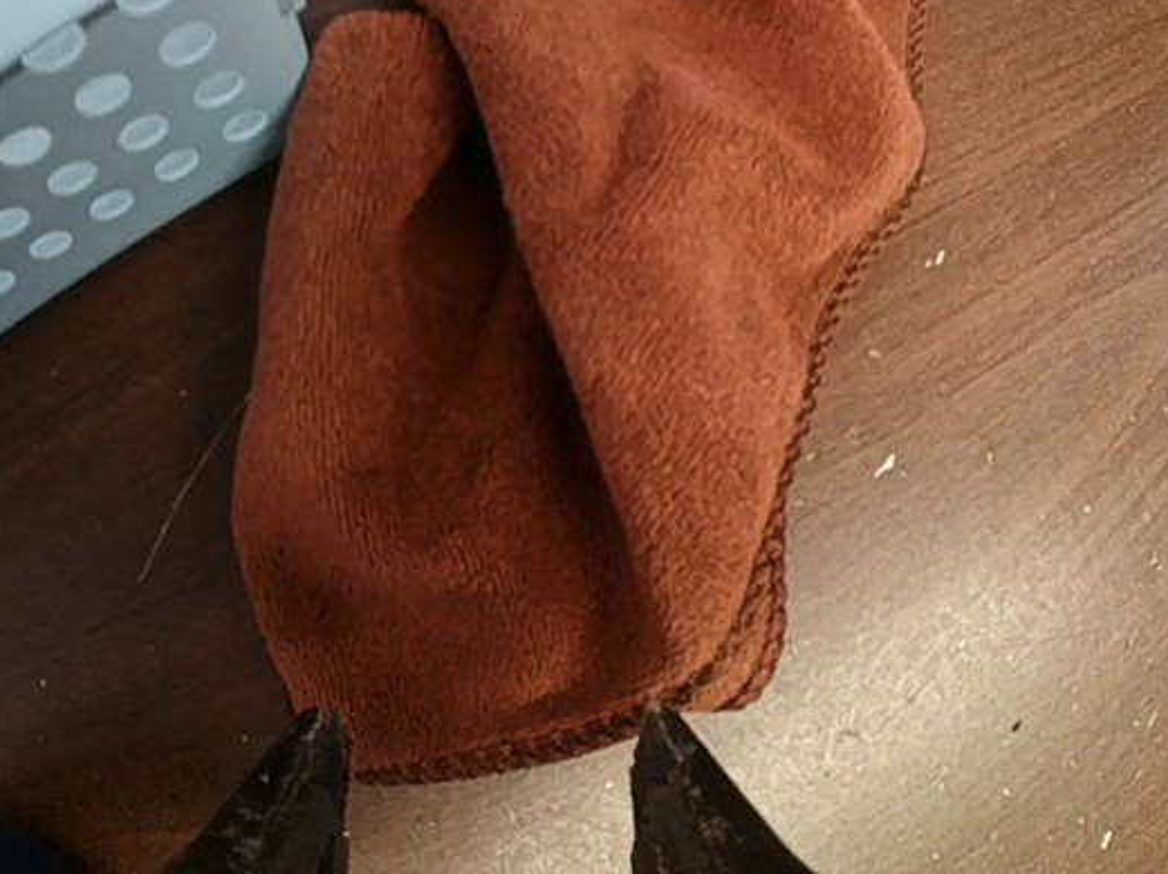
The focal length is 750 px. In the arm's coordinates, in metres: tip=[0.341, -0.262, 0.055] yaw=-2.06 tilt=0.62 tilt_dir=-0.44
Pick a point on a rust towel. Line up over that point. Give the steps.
Rust towel: pixel (586, 191)
Going straight down, the gripper lands at: (490, 703)
Gap right in the image ≈ 0.015 m
Gap up in the image ≈ 0.080 m
Image right, in the arm's axes = (cos(yaw), sin(yaw)) = (cos(-2.06), sin(-2.06)) = (-0.470, -0.883)
Image up, in the arm's axes = (-sin(yaw), cos(yaw)) = (0.883, -0.470)
Move = gap right * image right + gap up * image up = 0.015 * (-0.470, -0.883) + 0.080 * (0.883, -0.470) = (0.064, -0.051) m
New position = tip + move = (0.341, -0.262) + (0.064, -0.051) = (0.405, -0.313) m
Distance to move = sqrt(0.064^2 + (-0.051)^2) = 0.082 m
Lined up to begin with (within 0.02 m)? 0.082 >= 0.02, so no
